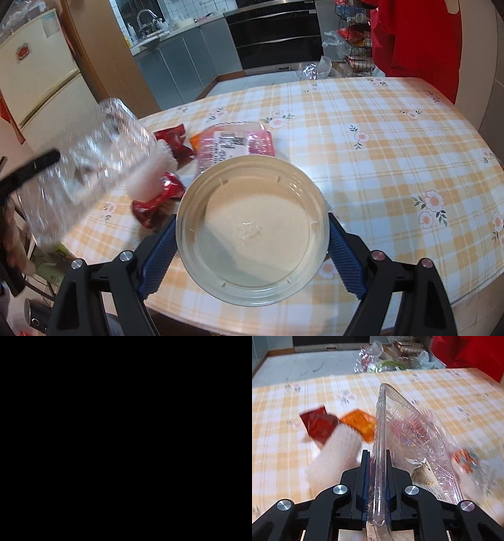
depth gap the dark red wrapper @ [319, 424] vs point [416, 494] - 12.0 inches.
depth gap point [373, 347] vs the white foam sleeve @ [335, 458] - 44.2 inches.
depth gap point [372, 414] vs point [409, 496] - 15.3 inches.
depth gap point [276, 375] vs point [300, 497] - 45.3 inches.
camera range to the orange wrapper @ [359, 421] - 16.7 inches.
